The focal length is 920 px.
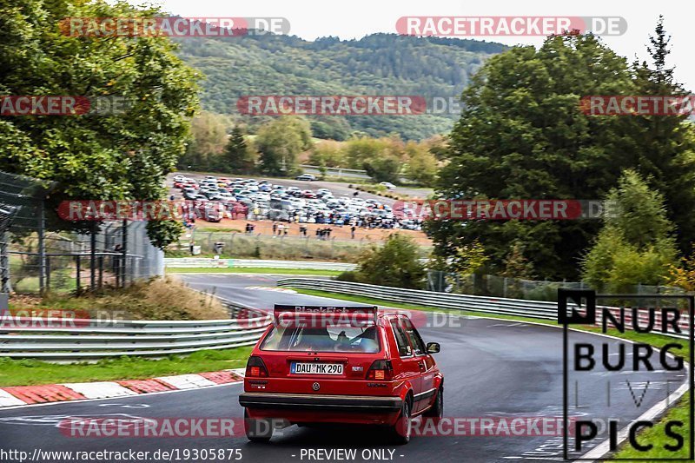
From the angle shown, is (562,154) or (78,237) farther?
(562,154)

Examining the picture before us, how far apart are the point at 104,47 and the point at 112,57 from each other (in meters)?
0.40

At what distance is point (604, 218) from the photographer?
1948 inches

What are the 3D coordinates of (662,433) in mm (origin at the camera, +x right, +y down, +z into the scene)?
(3518, 2251, 10305)

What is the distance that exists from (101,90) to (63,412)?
49.4 feet

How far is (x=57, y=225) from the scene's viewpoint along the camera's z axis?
994 inches

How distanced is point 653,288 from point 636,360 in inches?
1134

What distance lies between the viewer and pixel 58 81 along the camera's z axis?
24609mm

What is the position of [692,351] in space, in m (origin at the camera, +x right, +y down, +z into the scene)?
(2.88, 1.00, 7.69)

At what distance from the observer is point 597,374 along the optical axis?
60.6ft

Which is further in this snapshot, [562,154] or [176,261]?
[176,261]

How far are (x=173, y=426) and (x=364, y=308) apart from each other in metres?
2.80

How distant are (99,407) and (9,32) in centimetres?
1393

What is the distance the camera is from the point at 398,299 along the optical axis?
47.9 metres

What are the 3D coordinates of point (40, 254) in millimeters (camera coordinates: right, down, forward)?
(-7214, 551, 21672)

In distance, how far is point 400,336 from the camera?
11.1 metres

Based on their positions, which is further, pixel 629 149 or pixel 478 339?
pixel 629 149

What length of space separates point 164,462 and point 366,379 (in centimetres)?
235

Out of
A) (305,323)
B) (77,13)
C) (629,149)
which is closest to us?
(305,323)

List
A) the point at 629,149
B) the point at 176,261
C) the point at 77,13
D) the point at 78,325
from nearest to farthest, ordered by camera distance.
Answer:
the point at 78,325
the point at 77,13
the point at 629,149
the point at 176,261

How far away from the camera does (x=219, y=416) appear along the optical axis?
40.4ft

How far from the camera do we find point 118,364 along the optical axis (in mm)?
18766

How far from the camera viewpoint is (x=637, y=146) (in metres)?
51.6
